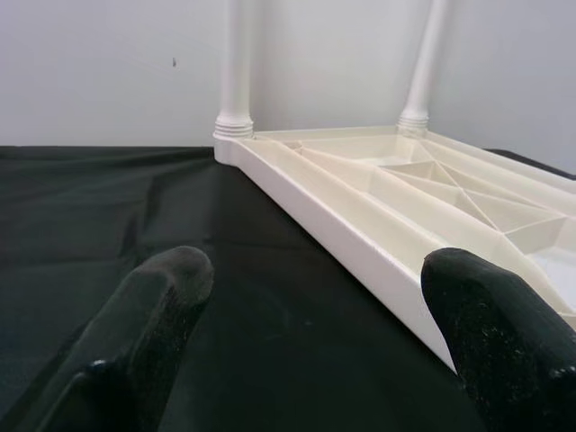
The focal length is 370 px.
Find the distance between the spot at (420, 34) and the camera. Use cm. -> 55.1 cm
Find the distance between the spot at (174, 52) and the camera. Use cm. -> 46.4 cm
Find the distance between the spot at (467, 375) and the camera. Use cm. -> 7.9 cm
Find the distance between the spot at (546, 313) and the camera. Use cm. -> 6.6 cm
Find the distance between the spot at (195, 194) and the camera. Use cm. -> 36.7 cm
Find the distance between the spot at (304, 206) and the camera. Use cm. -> 28.9 cm
